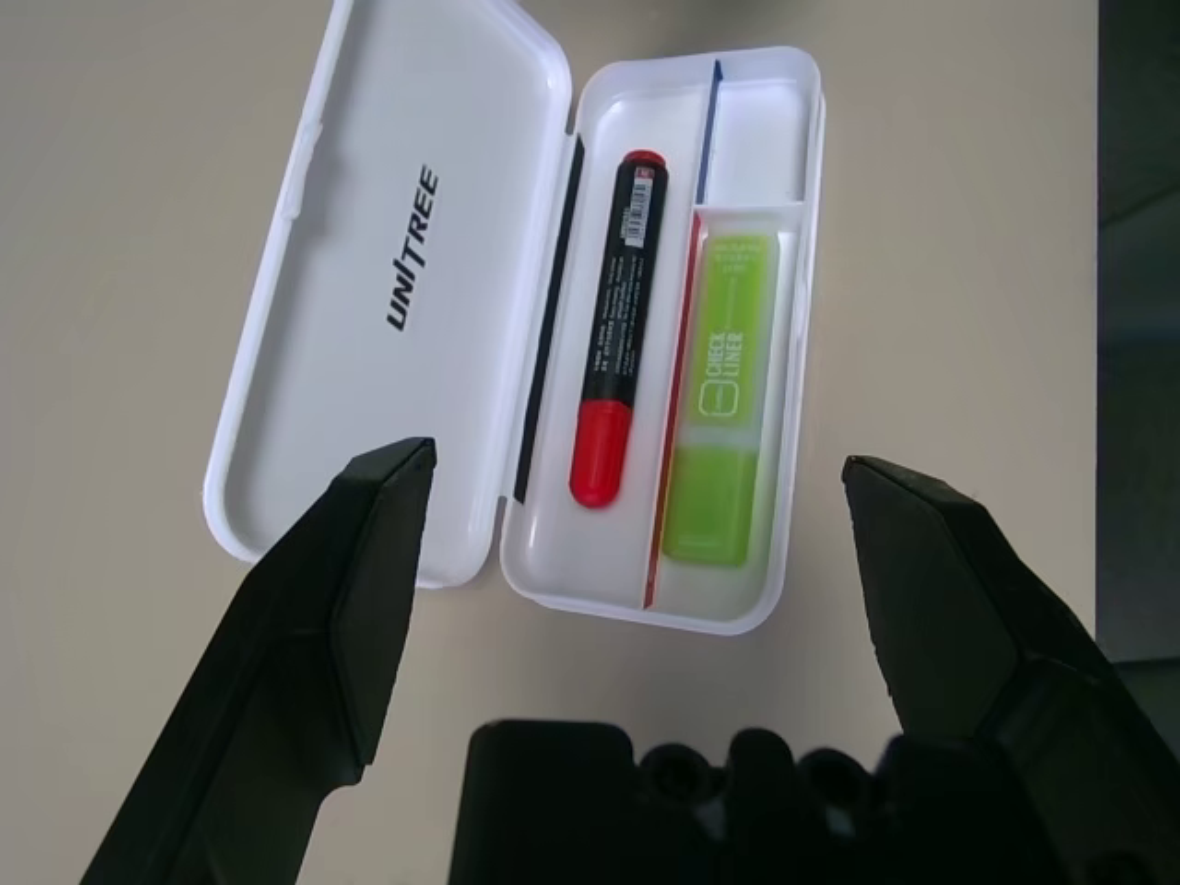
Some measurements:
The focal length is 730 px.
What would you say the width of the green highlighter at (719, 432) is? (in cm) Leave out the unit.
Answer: 2.4
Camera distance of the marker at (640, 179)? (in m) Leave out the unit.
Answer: 0.247
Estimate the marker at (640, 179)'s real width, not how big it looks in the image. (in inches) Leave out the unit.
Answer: 0.7
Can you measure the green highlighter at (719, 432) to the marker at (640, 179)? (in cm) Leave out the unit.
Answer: 9.4
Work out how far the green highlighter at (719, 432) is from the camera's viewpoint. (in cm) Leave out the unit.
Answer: 22.0
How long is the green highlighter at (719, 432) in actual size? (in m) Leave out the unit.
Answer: 0.106
